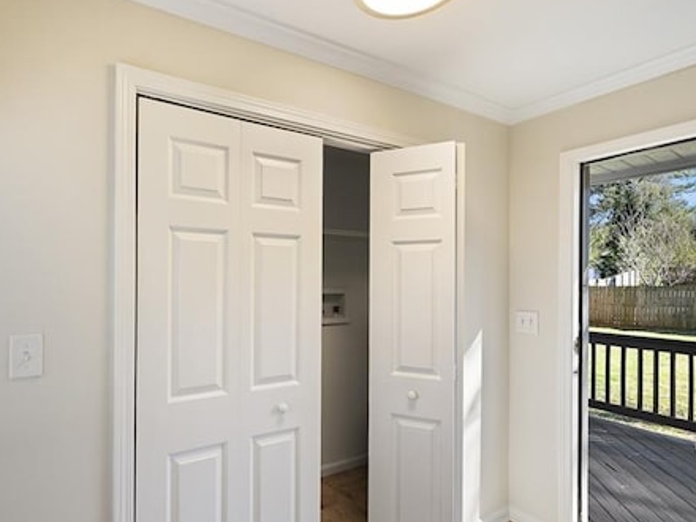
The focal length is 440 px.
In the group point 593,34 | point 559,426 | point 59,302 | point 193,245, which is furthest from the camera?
point 559,426

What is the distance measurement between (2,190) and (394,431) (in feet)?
6.03

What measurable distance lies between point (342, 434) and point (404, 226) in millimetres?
2063

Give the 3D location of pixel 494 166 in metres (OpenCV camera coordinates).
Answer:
(0.84, -0.55, 2.74)

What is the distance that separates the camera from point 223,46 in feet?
5.48

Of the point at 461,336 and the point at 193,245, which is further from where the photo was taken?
the point at 461,336

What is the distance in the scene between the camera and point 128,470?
1.35m

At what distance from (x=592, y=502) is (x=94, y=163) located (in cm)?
317

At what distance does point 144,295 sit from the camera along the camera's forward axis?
1.42m

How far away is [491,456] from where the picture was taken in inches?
103

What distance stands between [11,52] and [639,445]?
3849 mm

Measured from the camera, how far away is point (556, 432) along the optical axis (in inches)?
98.9

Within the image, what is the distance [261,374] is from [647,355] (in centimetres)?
229

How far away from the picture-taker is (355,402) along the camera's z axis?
353 cm

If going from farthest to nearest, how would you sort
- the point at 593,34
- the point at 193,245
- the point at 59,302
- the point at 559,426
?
1. the point at 559,426
2. the point at 593,34
3. the point at 193,245
4. the point at 59,302

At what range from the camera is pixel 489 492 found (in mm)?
2607

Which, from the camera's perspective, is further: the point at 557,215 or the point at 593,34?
the point at 557,215

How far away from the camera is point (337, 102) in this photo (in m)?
2.02

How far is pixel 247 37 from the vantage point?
173 centimetres

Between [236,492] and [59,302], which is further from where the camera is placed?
[236,492]

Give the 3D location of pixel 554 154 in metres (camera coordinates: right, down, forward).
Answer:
(1.13, -0.59, 2.64)

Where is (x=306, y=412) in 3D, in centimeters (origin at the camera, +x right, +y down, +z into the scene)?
(-19, 65, 184)

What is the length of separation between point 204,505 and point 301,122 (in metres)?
1.56
